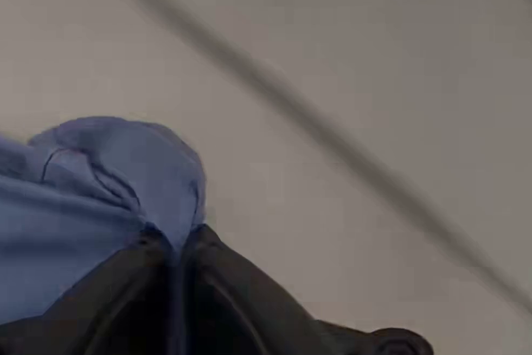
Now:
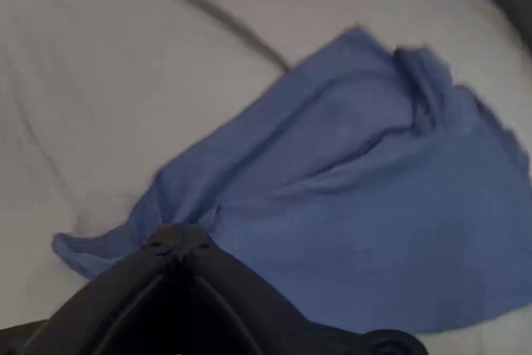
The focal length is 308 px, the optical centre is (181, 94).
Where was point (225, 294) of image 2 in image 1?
on the gripper
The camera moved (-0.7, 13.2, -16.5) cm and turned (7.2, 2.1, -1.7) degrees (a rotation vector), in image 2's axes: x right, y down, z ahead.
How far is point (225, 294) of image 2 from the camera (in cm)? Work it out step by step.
Same point in image 1: it moves with the camera, so can't triangulate
Depth by eye ≈ 6.8 cm
